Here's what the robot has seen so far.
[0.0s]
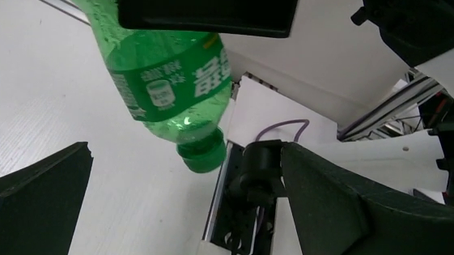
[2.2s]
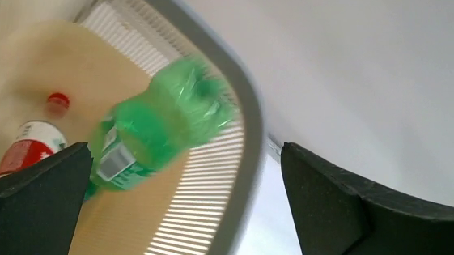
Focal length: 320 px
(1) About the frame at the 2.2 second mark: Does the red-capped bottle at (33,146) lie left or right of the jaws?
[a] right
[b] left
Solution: b
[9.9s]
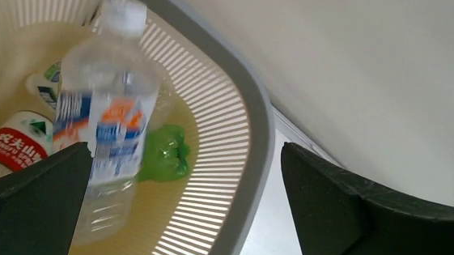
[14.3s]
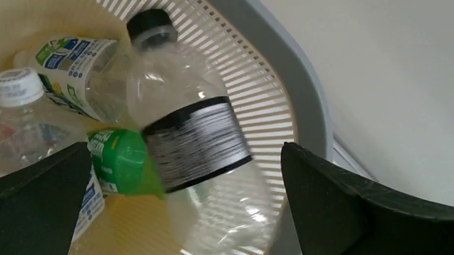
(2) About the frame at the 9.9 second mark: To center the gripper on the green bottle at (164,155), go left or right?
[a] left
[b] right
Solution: a
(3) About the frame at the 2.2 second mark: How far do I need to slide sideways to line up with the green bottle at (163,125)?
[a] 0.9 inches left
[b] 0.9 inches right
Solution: a
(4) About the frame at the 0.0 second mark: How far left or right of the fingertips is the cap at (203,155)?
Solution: 0.4 inches right.
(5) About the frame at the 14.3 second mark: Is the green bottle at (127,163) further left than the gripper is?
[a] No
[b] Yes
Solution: b
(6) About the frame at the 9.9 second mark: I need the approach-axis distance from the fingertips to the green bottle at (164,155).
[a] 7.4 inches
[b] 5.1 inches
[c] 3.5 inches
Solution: c
